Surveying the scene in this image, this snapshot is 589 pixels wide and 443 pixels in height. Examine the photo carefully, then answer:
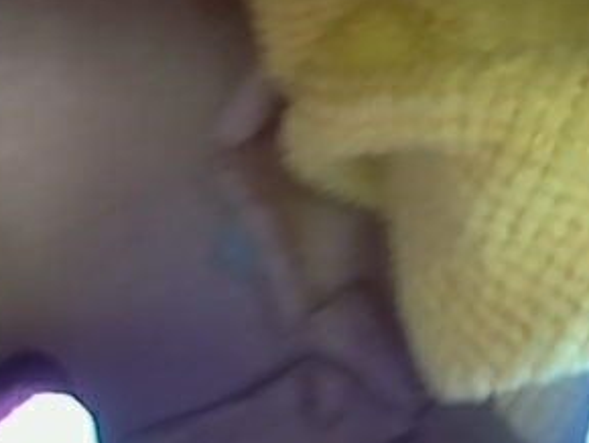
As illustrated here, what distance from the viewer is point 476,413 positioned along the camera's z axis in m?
0.09

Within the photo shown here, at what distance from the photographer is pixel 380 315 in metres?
0.09

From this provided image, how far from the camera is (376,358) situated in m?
0.09

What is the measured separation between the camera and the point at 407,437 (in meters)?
0.09

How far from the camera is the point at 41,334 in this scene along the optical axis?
81 mm

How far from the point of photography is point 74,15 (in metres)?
0.08
